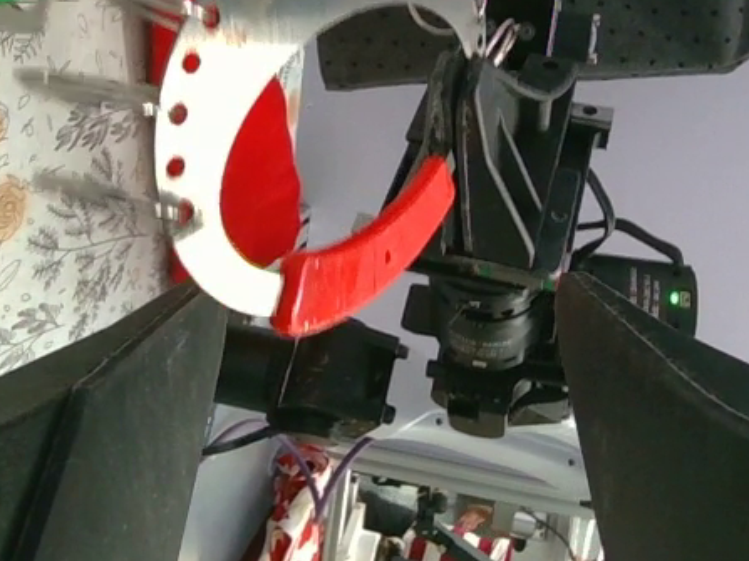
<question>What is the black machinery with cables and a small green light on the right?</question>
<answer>Part of a robot arm</answer>
<question>From the wrist camera view, how far is the point at x=79, y=86 from the fingertips in cm? Leave out the unit.</question>
<answer>26.6</answer>
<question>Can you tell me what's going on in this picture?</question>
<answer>A curved object is seen up close between two dark gripper fingers, with black robotic equipment and a patterned cloth or surface around it.</answer>
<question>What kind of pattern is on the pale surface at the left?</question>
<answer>It has a printed pattern of leafy sprigs and flowers.</answer>
